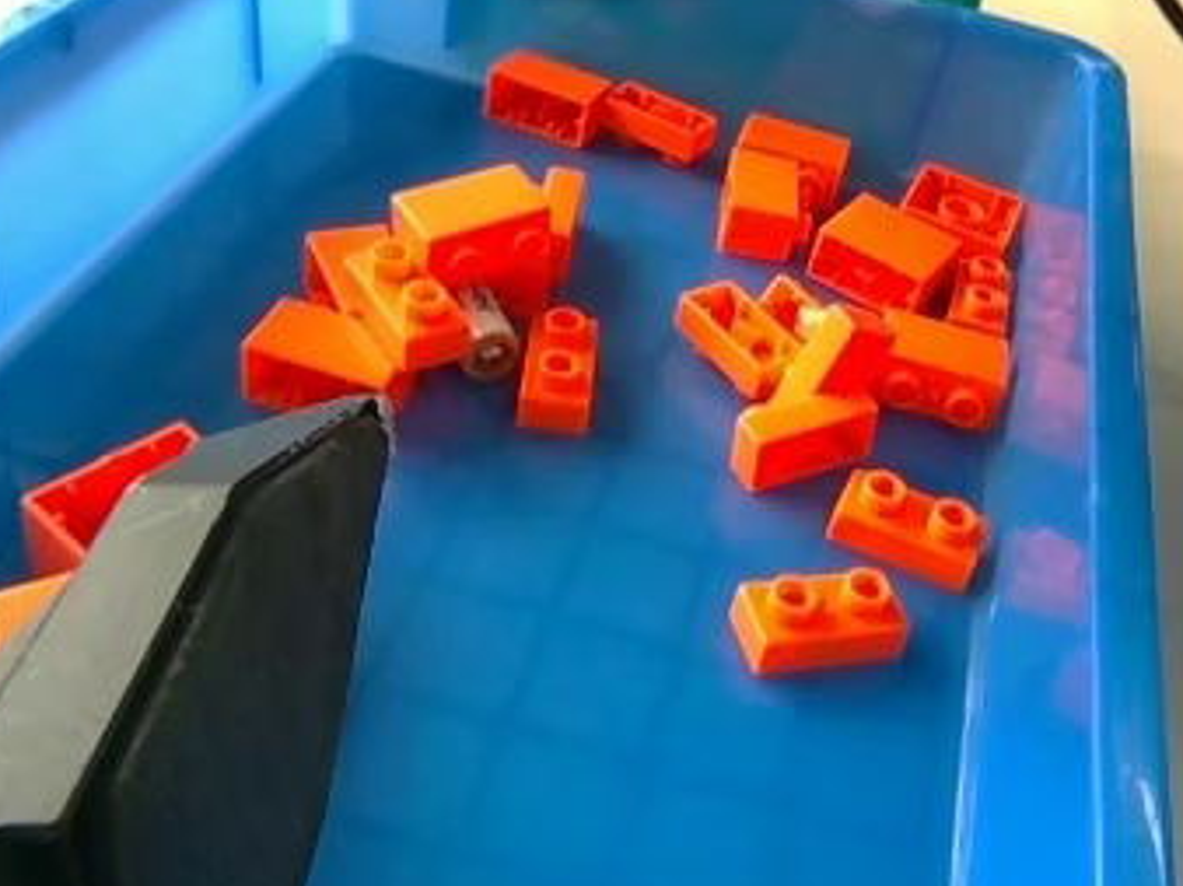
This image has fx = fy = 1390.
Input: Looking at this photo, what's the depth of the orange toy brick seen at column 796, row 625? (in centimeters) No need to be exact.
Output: 25
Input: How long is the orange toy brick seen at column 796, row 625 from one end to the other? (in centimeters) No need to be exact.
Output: 3
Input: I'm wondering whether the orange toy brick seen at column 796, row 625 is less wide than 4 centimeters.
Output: Yes.
